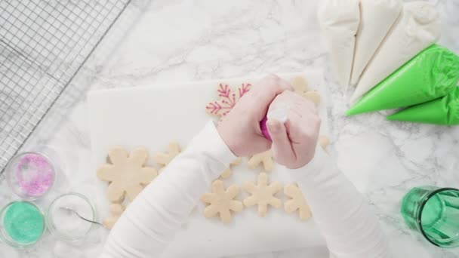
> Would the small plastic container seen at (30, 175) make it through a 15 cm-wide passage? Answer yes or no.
Yes.
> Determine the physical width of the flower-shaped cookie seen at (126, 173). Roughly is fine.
roughly 9 cm
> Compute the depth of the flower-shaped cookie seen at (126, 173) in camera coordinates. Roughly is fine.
Close to 101 cm.
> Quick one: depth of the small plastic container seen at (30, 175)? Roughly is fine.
I'd estimate 104 cm.
